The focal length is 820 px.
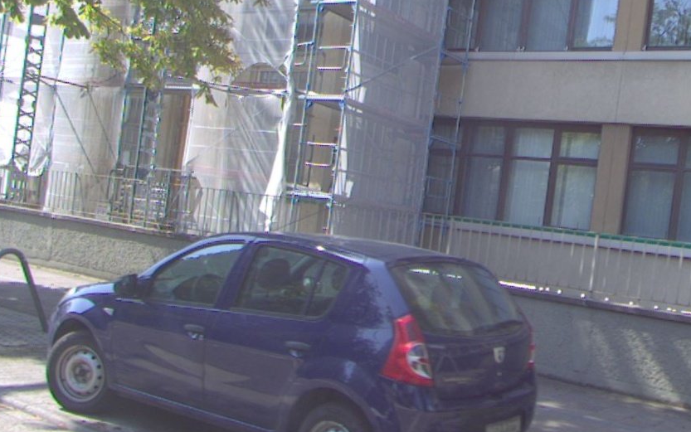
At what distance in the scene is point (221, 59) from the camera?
12.9 meters

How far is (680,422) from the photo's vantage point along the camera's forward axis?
7327 millimetres

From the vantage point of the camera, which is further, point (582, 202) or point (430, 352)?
point (582, 202)

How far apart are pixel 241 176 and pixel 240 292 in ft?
45.6

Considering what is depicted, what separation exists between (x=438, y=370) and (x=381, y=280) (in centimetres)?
62

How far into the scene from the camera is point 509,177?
2038cm

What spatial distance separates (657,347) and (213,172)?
13571 millimetres

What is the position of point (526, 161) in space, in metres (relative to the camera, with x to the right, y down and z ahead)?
(4.56, -1.34, 20.30)

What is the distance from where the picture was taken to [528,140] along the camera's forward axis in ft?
66.6

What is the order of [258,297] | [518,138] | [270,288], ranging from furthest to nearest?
[518,138] → [258,297] → [270,288]

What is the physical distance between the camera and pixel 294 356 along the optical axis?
504 centimetres

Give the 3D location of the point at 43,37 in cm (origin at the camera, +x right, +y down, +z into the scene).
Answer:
(-718, -417, 2194)

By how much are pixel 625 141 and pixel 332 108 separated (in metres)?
6.75

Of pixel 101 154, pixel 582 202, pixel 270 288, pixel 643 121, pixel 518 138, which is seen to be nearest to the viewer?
pixel 270 288

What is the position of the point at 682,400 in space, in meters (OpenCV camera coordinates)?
(3.50, 1.86, 8.03)

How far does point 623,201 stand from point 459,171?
4663 mm

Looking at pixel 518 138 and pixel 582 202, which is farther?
pixel 518 138

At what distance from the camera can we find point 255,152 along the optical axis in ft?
62.6

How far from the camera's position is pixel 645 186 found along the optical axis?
18.1 metres

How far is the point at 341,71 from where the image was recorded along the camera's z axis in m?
19.6

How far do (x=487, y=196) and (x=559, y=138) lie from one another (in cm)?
252

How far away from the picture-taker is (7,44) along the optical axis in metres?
26.1

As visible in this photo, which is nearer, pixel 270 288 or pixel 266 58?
pixel 270 288
